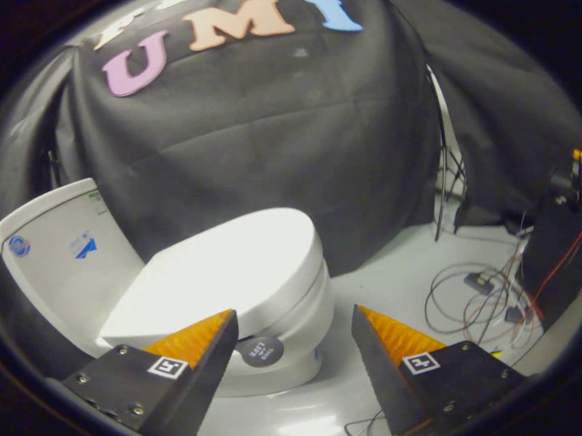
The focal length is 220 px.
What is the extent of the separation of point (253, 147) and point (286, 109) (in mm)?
178

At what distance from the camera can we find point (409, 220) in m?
0.946

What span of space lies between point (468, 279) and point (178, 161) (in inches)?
44.82

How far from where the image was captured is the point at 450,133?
2.574 ft

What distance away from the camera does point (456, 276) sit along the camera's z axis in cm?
63.9

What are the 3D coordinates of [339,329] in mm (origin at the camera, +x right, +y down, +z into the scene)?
(151, 403, 597)

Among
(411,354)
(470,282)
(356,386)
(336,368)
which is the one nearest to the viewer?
(411,354)

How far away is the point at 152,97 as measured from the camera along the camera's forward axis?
0.537 metres

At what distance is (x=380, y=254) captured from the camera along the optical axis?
3.053 feet

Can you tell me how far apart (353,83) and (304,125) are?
25.2 centimetres

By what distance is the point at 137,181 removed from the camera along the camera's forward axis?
2.124ft

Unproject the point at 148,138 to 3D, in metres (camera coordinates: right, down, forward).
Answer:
(-0.496, -0.325, 0.597)

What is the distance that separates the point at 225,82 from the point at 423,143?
77.4 centimetres

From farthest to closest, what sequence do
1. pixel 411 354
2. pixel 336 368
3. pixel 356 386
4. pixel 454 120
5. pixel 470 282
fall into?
pixel 454 120 > pixel 470 282 > pixel 336 368 > pixel 356 386 > pixel 411 354

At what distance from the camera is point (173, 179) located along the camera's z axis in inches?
26.29

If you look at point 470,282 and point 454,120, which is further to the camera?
point 454,120

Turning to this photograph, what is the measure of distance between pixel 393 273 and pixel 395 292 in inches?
4.60

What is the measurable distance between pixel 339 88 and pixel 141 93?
27.42 inches

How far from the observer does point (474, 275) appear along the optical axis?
1.928 ft

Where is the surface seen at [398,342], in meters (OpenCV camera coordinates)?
(0.055, 0.072, 0.084)

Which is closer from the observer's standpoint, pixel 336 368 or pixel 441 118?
pixel 336 368

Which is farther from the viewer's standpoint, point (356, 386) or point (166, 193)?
point (166, 193)

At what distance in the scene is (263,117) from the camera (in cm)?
62.1
